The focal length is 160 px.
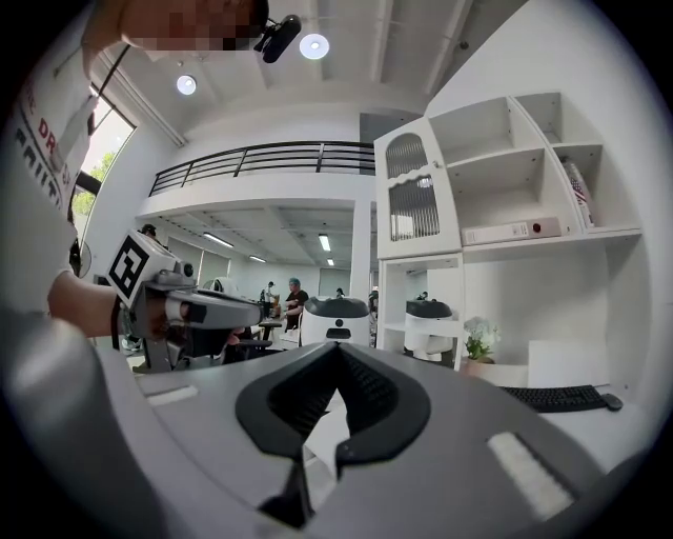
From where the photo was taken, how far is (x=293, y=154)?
2359 mm

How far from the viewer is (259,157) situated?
93.30 inches

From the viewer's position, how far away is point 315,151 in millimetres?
2343

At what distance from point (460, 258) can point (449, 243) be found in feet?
0.183

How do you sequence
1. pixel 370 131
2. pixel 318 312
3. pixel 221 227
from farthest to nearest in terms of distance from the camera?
pixel 221 227 > pixel 370 131 > pixel 318 312

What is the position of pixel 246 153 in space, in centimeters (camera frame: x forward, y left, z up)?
(238.7, 175.8, 217.0)

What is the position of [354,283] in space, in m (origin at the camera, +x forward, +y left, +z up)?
(1.883, -0.189, -0.196)

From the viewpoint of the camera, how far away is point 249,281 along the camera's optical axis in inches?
182.76

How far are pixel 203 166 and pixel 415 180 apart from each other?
4.094 meters

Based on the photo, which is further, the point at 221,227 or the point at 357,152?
the point at 221,227

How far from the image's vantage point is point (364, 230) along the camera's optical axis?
1967 mm

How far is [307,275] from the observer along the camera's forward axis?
469.2 cm

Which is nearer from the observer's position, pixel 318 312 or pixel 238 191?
pixel 318 312

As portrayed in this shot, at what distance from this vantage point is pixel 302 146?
93.71 inches

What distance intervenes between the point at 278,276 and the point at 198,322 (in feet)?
15.984

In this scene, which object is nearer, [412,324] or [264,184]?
[412,324]

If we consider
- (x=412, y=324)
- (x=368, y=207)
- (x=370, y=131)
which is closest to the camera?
(x=412, y=324)

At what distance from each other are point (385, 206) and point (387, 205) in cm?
1.0

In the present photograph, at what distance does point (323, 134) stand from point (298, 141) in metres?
0.529

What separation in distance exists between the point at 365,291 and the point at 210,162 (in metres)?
3.888

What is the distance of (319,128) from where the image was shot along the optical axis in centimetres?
251.1

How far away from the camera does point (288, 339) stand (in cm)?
174.3

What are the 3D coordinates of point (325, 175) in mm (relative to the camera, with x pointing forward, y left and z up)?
(2076, 194, 1311)
